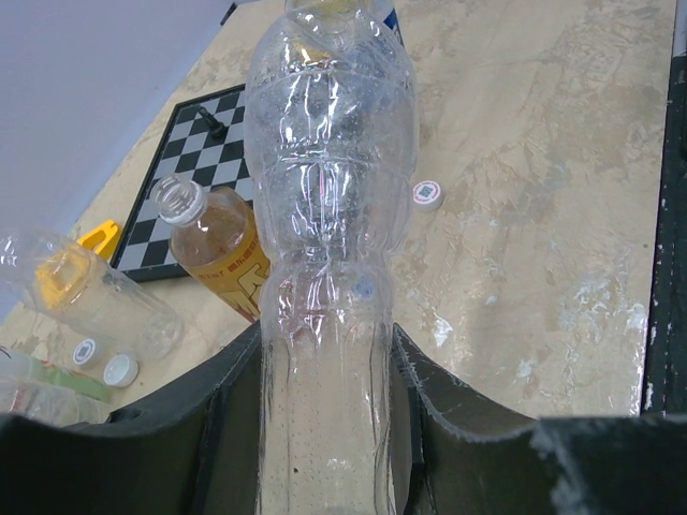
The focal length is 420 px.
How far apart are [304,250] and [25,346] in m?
0.569

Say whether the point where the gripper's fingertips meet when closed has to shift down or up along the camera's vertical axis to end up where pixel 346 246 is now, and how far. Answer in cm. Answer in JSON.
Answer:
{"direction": "up", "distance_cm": 2.8}

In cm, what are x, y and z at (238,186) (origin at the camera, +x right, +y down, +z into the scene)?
(-13.1, -8.8, 49.0)

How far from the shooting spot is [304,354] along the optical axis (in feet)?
0.338

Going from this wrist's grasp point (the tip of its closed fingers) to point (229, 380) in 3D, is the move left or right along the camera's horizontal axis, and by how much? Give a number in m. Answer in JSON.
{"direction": "left", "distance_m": 0.019}

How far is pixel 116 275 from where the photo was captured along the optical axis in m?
0.373

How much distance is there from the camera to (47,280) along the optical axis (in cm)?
31.6

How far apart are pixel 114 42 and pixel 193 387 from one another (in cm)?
75.6

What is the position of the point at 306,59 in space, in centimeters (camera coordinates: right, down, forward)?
(-1.3, -5.8, 12.1)

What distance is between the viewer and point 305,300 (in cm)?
10.5

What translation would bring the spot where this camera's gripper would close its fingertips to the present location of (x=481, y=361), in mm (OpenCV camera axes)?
(108, 52, 171)

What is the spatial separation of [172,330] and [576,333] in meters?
0.370

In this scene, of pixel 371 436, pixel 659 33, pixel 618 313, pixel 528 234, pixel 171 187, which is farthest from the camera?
pixel 659 33

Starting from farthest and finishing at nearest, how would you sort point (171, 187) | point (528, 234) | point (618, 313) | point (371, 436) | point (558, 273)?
point (528, 234) > point (558, 273) > point (618, 313) > point (171, 187) > point (371, 436)

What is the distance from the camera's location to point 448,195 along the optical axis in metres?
0.409

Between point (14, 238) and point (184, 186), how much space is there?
15.2 cm

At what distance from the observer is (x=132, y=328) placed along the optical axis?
15.34 inches

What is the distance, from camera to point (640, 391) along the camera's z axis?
10.81 inches

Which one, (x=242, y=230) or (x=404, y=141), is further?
(x=242, y=230)

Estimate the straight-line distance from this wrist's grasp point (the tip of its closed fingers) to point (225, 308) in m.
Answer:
0.308

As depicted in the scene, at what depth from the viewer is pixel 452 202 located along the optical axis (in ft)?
1.324

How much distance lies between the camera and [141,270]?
1.556ft

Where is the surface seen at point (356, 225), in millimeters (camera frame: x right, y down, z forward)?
(2, -9, 110)

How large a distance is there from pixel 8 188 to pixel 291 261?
0.641 meters

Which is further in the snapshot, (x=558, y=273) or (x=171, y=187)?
(x=558, y=273)

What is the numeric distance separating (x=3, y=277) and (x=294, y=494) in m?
0.323
